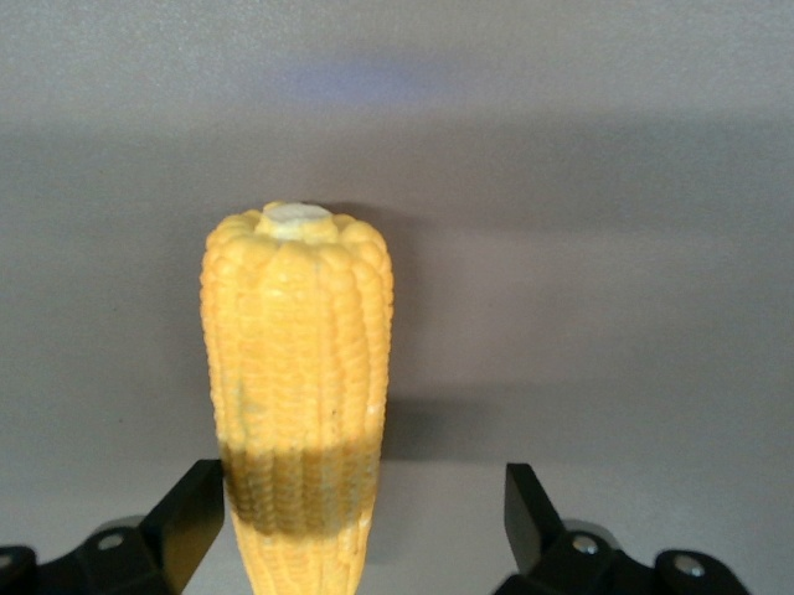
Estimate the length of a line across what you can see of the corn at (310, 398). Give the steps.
Real size: about 4.8 cm
Edge pixels: (211, 398), (386, 398)
Size in the image = 386 - 211 = 175 px
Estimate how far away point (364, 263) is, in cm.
11.7
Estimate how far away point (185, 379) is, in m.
0.17
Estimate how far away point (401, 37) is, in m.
0.13
